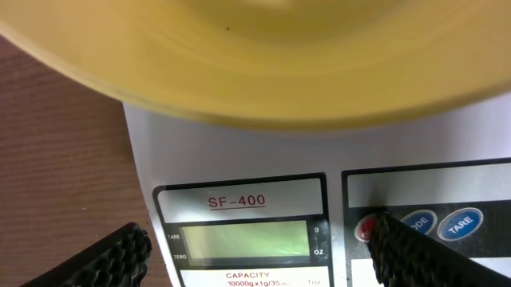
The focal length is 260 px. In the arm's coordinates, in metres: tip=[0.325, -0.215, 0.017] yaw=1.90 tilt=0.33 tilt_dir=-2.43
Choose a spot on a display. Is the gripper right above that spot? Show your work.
Display: pixel (267, 239)
Spot straight below the gripper: (257, 226)
Gap right in the picture: about 0.003 m
Gap up in the picture: about -0.005 m
Picture right, in the arm's axes = (cos(yaw), sin(yaw)) = (cos(1.90), sin(1.90)) = (-0.323, 0.946)
Picture up, in the arm's axes = (-sin(yaw), cos(yaw)) = (-0.946, -0.323)
Move = gap right * picture right + gap up * picture up = 0.003 * (-0.323, 0.946) + (-0.005) * (-0.946, -0.323) = (0.004, 0.004) m
Target = tip + move = (0.325, -0.215) + (0.004, 0.004) = (0.329, -0.211) m
Distance to move = sqrt(0.004^2 + 0.004^2) = 0.006 m
Lined up (within 0.02 m)? 0.006 < 0.02, so yes
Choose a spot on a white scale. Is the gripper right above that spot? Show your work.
White scale: pixel (243, 186)
Spot straight below the gripper: (257, 226)
Gap right in the picture: about -0.006 m
Gap up in the picture: about 0.018 m
Picture right, in the arm's axes = (cos(yaw), sin(yaw)) = (cos(1.90), sin(1.90)) = (-0.323, 0.946)
Picture up, in the arm's axes = (-sin(yaw), cos(yaw)) = (-0.946, -0.323)
Move = gap right * picture right + gap up * picture up = -0.006 * (-0.323, 0.946) + 0.018 * (-0.946, -0.323) = (-0.015, -0.011) m
Target = tip + move = (0.325, -0.215) + (-0.015, -0.011) = (0.310, -0.226) m
Distance to move = sqrt((-0.015)^2 + (-0.011)^2) = 0.019 m
Lined up (within 0.02 m)? 0.019 < 0.02, so yes
